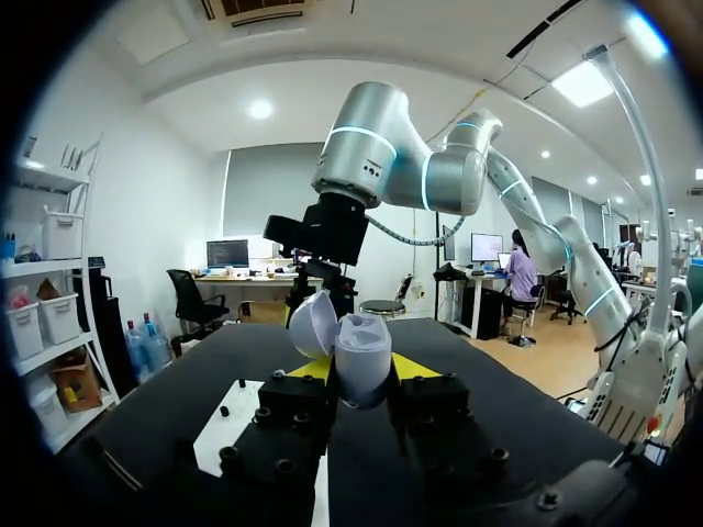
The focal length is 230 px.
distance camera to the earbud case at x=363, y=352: 9.4 centimetres.
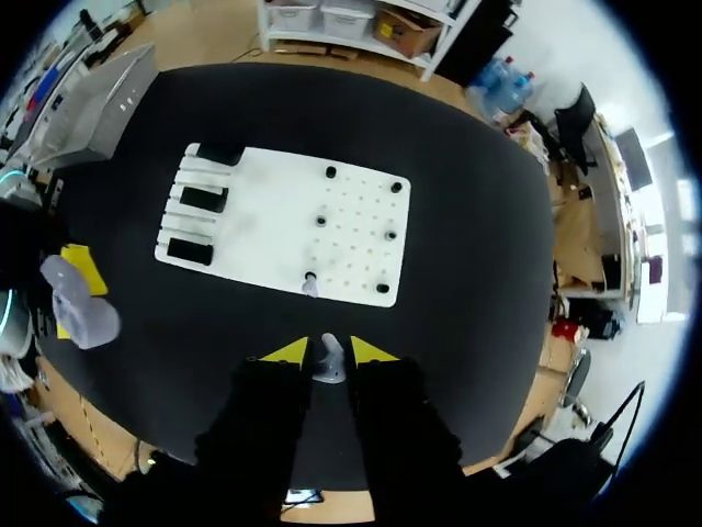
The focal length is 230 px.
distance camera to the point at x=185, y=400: 21.5 centimetres.
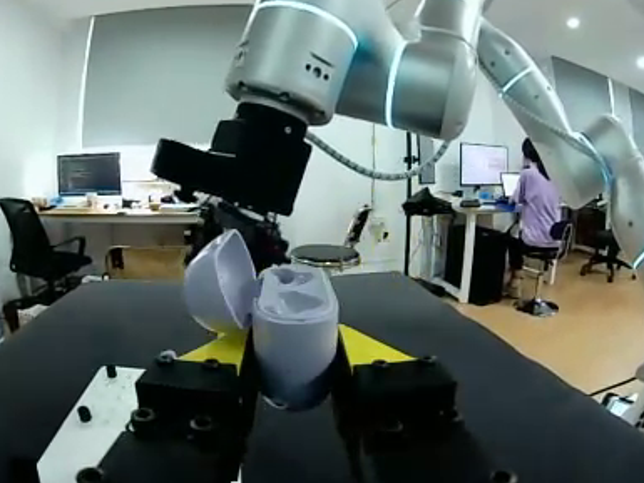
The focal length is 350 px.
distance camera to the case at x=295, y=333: 9.8 centimetres.
